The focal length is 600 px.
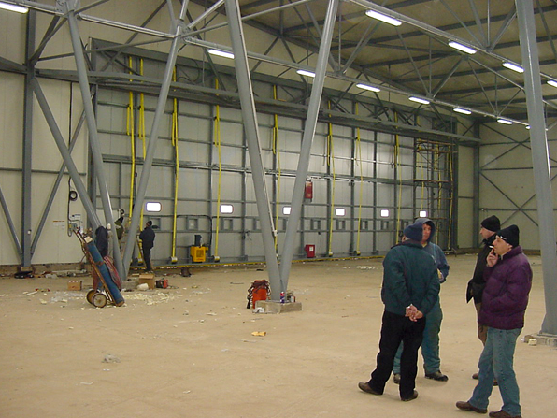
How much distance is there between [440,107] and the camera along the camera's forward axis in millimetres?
34900

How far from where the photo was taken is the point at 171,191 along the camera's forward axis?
23.0 m

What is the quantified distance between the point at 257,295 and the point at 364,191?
1875 cm

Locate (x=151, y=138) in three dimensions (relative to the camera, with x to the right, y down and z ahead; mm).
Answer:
(-3489, -1932, 16463)

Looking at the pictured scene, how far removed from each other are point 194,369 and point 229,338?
201cm

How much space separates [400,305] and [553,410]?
1.82m

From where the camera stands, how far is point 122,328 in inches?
400

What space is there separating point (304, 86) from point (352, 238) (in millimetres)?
8030

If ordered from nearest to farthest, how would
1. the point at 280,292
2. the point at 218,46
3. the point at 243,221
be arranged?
the point at 280,292 → the point at 218,46 → the point at 243,221

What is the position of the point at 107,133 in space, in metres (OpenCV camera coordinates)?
(-6.12, -2.70, 21.35)

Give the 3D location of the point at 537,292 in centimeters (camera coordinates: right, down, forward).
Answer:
(704, 226, 1609)

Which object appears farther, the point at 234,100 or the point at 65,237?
the point at 234,100

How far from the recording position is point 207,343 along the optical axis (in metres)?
8.94

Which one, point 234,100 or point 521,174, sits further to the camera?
point 521,174

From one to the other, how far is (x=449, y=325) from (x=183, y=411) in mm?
6344

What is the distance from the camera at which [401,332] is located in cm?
607

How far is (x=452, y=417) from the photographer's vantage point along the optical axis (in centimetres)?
561

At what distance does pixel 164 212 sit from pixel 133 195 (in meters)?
1.49

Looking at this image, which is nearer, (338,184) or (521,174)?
(338,184)

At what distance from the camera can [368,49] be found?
2629 centimetres

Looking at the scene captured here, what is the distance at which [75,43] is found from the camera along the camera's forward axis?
48.9ft

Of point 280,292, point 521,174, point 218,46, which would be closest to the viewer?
point 280,292

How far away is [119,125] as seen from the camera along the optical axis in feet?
71.1
